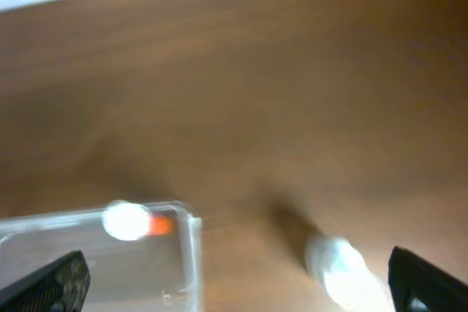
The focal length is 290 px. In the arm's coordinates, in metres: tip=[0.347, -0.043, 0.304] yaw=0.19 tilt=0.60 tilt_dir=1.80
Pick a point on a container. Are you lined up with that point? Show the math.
Container: pixel (145, 290)
Where the gripper would land if lowered straight down: (233, 225)
Offset right in the image ≈ -0.121 m
Offset up in the image ≈ -0.090 m
Image right, in the arm's axes = (cos(yaw), sin(yaw)) = (cos(0.19), sin(0.19)) = (0.982, 0.189)
Image up, in the arm's axes = (-sin(yaw), cos(yaw)) = (-0.189, 0.982)
Move = offset right × image right + offset up × image up = -0.121 × (0.982, 0.189) + (-0.090) × (-0.189, 0.982) = (-0.102, -0.111) m
New position = tip + move = (0.347, -0.043) + (-0.102, -0.111) = (0.245, -0.154) m
Length of the move = √((-0.102)² + (-0.111)²) = 0.151 m
Lined up (within 0.02 m)? 0.151 ≥ 0.02, so no
